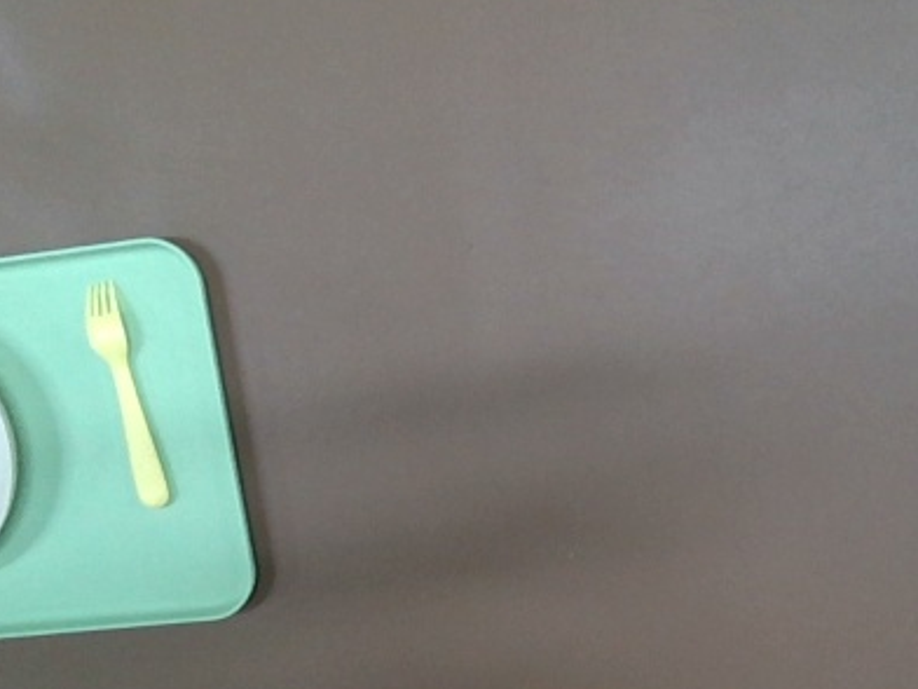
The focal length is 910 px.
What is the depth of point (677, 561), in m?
0.608
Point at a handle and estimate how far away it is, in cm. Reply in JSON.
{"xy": [146, 460], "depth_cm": 62.4}
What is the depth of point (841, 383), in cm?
58.0
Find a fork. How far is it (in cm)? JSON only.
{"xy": [104, 312], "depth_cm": 61.1}
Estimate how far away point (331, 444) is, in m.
0.616
